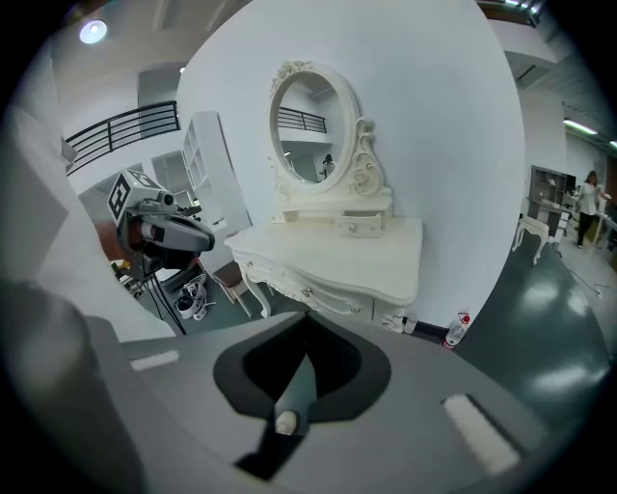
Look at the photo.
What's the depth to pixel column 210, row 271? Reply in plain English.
I'd estimate 136.0 cm.
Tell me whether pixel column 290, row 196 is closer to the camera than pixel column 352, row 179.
No.
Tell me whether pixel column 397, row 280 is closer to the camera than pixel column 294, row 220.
Yes.
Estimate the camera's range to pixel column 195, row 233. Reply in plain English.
15.6 cm from the camera.
